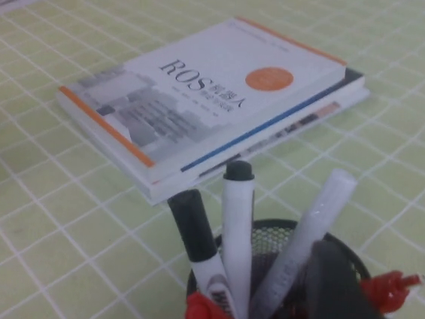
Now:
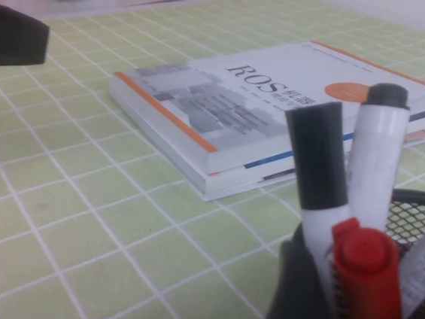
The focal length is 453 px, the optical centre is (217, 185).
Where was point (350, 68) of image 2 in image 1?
[270, 49]
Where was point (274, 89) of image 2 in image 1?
[202, 86]
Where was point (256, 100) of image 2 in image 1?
[186, 101]
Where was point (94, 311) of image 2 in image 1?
[74, 316]
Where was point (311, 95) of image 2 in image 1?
[234, 88]
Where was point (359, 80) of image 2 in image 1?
[276, 62]
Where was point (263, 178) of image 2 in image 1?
[199, 176]
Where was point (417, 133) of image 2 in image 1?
[328, 107]
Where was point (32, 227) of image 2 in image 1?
[15, 252]
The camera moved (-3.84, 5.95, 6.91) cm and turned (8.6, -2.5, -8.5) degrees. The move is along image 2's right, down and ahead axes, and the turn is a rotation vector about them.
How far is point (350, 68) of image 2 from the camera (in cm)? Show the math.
Match in image 1: (270, 49)
Lens distortion: small
Without the rotation = (270, 49) rotated by (-8.6, 2.5, 8.5) degrees = (302, 130)
Parallax in y = 130 - 68 = 62 px
Pixels from centre = 130 - 185 = -55 px
Depth = (focal length * move down - pixels from centre * move ahead) / parallax = (453 * 5.95 - (-55) * 6.91) / 62 = (2695.35 - (-380.05)) / 62 = 3075.4 / 62 = 49.6 cm
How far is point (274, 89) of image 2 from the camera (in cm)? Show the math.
Match in image 1: (202, 86)
Lens distortion: small
Without the rotation = (202, 86) rotated by (-8.6, 2.5, 8.5) degrees = (231, 156)
Parallax in y = 156 - 89 = 67 px
Pixels from centre = 156 - 185 = -29 px
Depth = (focal length * move down - pixels from centre * move ahead) / parallax = (453 * 5.95 - (-29) * 6.91) / 67 = (2695.35 - (-200.39)) / 67 = 2895.74 / 67 = 43.2 cm
